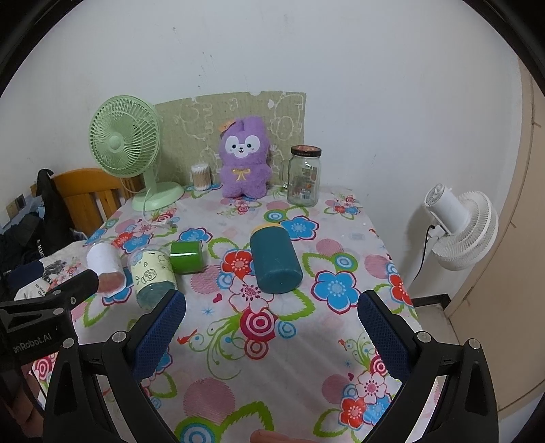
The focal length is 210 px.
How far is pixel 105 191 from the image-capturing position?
62.6 cm

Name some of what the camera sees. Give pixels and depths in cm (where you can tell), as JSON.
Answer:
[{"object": "small green cup", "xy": [186, 257], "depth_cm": 30.5}, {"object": "white fan", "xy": [460, 228]}, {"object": "pale yellow cartoon-print cup", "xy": [152, 276], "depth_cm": 24.0}, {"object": "white cup", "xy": [104, 262], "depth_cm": 25.4}]

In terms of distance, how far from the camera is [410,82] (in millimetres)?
414

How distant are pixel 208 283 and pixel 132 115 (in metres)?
0.41

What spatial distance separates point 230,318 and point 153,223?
1.106 feet

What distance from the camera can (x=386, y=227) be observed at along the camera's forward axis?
706 millimetres

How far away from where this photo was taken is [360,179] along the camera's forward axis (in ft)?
2.02

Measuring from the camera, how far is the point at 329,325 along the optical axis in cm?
25.0

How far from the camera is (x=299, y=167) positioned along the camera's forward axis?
46.7cm

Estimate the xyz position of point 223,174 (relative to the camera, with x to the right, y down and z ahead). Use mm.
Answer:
(-126, -154, 534)

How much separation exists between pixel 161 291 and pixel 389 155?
2.274ft

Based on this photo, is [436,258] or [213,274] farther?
[436,258]

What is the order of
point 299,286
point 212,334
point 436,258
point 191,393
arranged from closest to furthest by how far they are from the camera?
point 191,393, point 212,334, point 299,286, point 436,258

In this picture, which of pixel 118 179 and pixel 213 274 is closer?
pixel 213 274

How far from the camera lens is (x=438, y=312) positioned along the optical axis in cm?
96.8

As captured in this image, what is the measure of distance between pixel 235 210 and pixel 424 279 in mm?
1044

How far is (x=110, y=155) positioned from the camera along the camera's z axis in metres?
0.37

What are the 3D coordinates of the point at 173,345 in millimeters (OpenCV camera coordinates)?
(-126, 145, 219)
